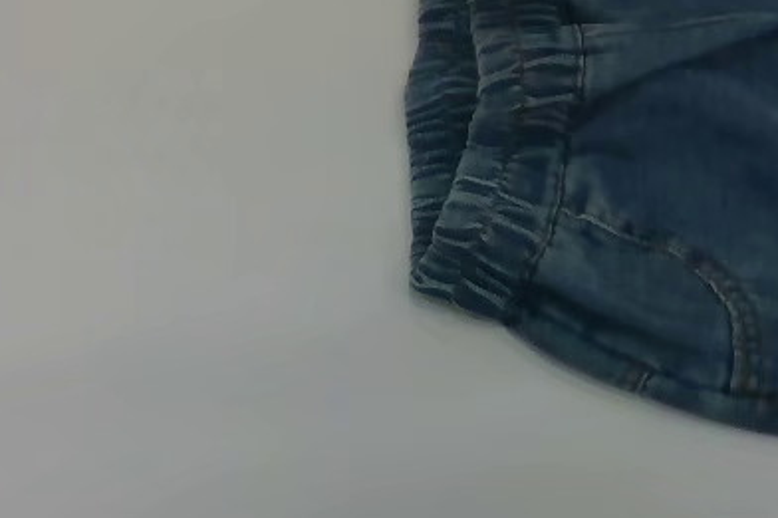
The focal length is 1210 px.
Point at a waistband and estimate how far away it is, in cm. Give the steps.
Location: (497, 76)
Opposite edges: (407, 118), (567, 137)
Apparent span = √((567 - 407)² + (137 - 118)²) = 161 px
Real span ≈ 7.0 cm
Depth = focal length × real span / apparent span = 1210 × 7.0 / 161 = 52.6 cm
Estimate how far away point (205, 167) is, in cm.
52.7
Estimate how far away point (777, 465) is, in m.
0.449
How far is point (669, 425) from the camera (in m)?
0.460
